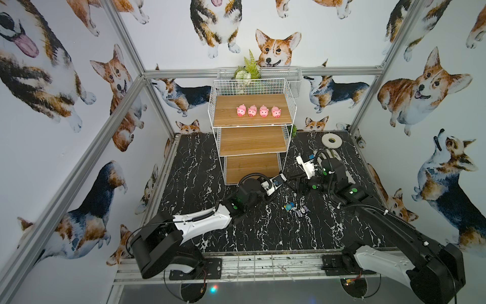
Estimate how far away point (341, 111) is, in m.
1.157
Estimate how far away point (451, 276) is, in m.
0.425
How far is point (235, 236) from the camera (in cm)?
83.5
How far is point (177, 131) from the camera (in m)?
1.252
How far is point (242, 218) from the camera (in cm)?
63.4
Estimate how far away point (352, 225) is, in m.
0.864
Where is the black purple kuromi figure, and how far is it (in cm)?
(303, 210), 87.9 cm
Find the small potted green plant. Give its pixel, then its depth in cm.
(295, 127), 105.9 cm
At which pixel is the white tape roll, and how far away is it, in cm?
(329, 140), 119.4 cm
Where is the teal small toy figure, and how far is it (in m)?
(288, 207), 0.898 m
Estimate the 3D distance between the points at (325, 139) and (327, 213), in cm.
49.1
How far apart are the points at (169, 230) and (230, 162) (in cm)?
62.5
